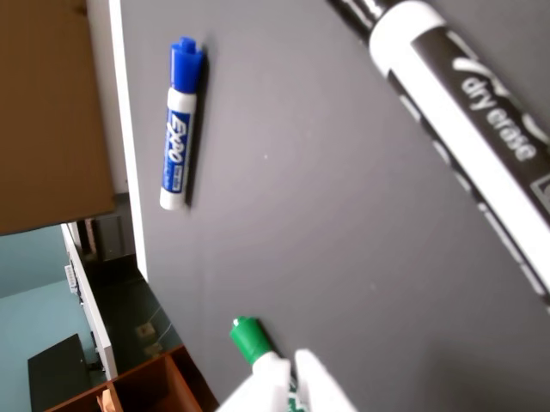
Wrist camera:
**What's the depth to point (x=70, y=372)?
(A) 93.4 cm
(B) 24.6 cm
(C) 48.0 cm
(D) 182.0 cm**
(D)

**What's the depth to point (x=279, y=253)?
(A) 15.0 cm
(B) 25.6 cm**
(A)

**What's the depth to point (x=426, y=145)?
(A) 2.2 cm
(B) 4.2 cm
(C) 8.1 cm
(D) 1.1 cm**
(C)

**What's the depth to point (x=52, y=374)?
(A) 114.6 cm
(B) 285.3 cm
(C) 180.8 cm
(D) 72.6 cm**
(C)

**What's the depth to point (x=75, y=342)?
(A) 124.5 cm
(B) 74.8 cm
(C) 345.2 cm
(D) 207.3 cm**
(D)

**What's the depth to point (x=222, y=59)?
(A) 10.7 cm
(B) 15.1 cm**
(B)

